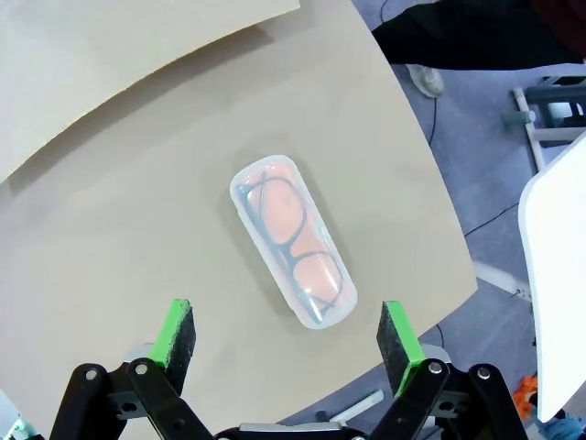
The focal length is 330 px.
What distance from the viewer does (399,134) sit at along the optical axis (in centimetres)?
30.5

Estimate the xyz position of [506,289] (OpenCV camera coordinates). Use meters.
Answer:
(0.474, 0.139, 0.622)

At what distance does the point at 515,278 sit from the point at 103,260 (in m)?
0.739

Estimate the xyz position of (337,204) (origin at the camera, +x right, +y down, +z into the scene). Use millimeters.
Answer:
(41, -20, 305)

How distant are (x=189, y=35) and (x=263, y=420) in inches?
15.21

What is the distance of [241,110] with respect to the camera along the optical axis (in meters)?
0.275

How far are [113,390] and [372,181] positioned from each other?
0.276m

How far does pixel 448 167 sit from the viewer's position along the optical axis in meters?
1.238

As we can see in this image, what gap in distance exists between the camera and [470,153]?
1.252m

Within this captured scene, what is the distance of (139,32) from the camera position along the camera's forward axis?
198 millimetres

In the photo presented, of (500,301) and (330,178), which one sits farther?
(500,301)

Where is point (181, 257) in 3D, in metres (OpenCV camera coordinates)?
(-0.101, 0.027, 0.287)

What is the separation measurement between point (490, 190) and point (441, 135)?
1.186ft

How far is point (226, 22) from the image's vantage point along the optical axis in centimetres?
21.9

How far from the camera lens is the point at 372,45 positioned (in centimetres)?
28.5

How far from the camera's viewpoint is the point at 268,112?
11.00 inches

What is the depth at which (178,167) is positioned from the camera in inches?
10.74

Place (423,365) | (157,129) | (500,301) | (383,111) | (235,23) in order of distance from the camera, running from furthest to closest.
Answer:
1. (500,301)
2. (383,111)
3. (157,129)
4. (235,23)
5. (423,365)

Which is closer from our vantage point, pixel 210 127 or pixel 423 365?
pixel 423 365

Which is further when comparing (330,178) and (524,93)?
(524,93)

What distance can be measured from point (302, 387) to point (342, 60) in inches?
13.28

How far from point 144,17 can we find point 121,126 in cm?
10.1

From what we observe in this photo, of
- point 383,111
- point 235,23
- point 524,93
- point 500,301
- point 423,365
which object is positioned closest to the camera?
point 423,365
